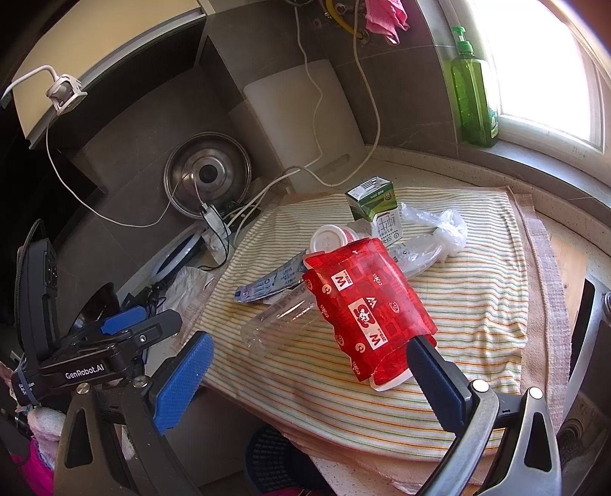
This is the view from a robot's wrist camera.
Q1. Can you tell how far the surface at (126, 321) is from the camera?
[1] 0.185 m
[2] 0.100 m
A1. [1] 0.185 m

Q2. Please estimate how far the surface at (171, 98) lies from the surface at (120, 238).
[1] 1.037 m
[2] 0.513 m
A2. [2] 0.513 m

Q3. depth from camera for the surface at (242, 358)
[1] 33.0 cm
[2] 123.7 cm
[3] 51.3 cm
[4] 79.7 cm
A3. [1] 33.0 cm

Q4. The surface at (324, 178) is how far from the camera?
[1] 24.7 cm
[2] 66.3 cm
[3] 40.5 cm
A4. [2] 66.3 cm

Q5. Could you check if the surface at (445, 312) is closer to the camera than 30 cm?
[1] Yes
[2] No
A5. [1] Yes

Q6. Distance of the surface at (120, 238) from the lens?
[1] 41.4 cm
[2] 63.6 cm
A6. [2] 63.6 cm

